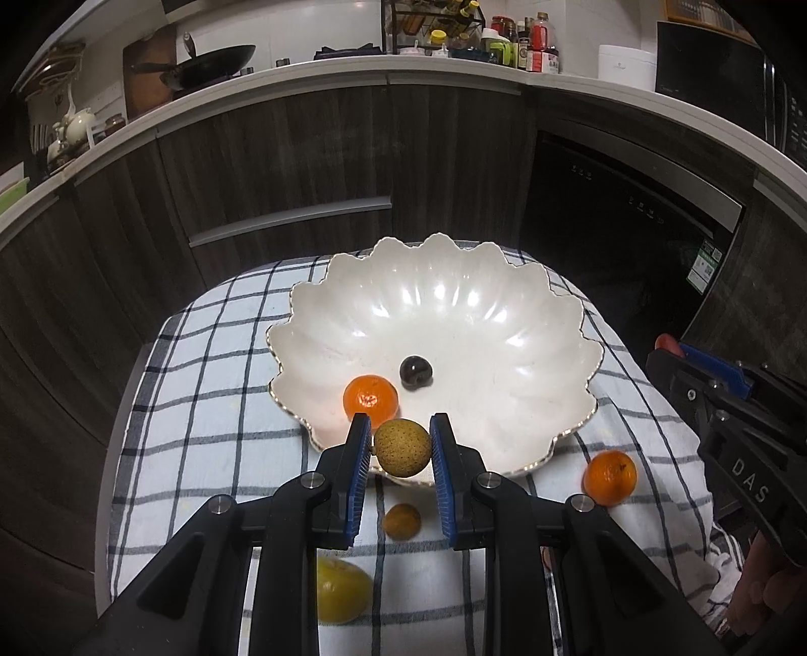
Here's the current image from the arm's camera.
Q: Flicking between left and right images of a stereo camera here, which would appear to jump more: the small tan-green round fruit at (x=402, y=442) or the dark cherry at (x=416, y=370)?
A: the small tan-green round fruit
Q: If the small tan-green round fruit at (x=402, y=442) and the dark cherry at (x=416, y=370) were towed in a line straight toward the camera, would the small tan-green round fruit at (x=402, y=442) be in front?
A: yes
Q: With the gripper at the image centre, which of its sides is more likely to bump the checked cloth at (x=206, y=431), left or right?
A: left
